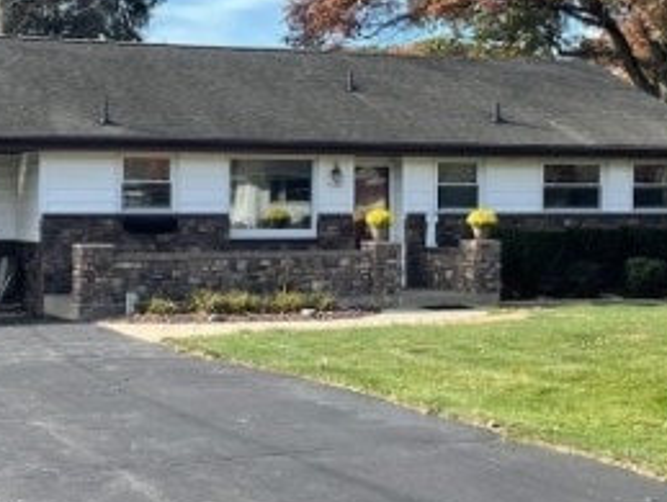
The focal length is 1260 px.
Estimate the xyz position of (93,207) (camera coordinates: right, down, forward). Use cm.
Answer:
(-378, -69, 1956)

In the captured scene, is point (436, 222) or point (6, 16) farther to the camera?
point (6, 16)

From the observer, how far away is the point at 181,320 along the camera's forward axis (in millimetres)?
17206

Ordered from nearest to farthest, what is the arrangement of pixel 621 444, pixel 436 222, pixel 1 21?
pixel 621 444, pixel 436 222, pixel 1 21

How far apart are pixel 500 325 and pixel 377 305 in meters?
3.44

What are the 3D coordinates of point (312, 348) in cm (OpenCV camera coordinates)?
(-23, 105, 1356)

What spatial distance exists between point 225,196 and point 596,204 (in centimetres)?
737

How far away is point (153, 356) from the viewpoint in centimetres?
1329

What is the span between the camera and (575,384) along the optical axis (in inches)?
440

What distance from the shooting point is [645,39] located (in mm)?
33827

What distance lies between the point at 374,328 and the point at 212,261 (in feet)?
12.7

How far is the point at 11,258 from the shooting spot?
20.4m

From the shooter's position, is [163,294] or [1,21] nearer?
[163,294]

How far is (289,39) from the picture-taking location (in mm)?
36382

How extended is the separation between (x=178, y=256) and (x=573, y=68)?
13.0 m

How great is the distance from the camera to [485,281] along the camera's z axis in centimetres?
2071

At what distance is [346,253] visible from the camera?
19710 mm

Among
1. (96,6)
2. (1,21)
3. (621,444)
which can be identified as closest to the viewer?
(621,444)

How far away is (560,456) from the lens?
8196 millimetres

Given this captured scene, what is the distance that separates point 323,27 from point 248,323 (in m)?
17.7

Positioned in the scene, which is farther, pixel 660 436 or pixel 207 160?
pixel 207 160

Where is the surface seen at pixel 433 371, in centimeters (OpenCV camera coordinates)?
(93, 113, 1186)

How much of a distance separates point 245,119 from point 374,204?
2880mm
